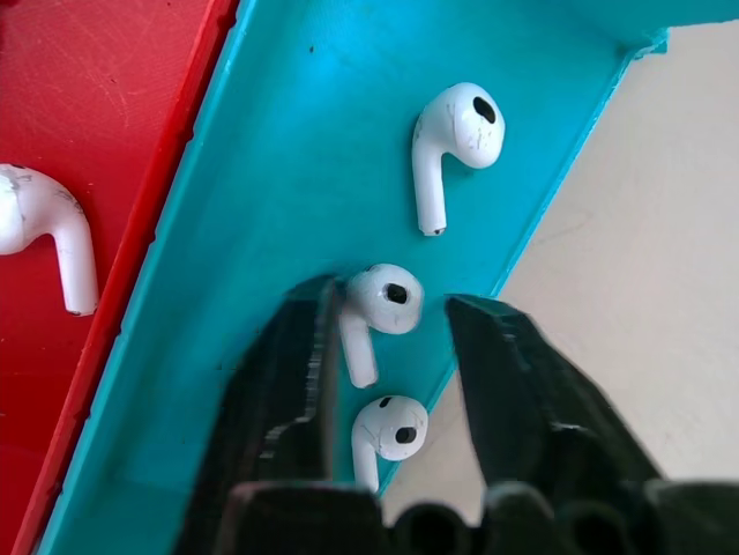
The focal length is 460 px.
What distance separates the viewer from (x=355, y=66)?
95 millimetres

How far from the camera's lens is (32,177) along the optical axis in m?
0.084

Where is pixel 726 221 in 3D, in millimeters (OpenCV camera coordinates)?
(109, -17, 135)

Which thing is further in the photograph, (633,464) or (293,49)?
(293,49)

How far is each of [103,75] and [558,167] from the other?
0.109 metres

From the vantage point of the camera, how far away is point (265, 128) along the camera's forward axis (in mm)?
91

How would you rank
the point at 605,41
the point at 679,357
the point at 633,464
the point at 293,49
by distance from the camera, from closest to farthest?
the point at 633,464
the point at 293,49
the point at 605,41
the point at 679,357

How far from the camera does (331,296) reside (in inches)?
3.26

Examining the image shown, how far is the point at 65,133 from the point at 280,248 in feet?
0.159

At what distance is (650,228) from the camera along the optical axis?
13.2 centimetres

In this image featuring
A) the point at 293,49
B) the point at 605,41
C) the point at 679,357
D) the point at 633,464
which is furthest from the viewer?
the point at 679,357

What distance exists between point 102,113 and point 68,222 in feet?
0.075

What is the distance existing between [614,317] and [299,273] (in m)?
0.098

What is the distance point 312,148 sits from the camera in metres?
0.097

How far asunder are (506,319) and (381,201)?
4.1 centimetres

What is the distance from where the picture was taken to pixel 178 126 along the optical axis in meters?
0.069

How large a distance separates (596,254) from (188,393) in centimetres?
11.5

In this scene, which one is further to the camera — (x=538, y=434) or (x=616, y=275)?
(x=616, y=275)

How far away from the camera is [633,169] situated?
0.125m

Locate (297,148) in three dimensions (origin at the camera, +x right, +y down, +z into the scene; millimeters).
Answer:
(-14, -27, 96)

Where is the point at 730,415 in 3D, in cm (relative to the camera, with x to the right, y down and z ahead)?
(12.6, 4.8, 15.4)

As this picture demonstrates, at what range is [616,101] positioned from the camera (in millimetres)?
118
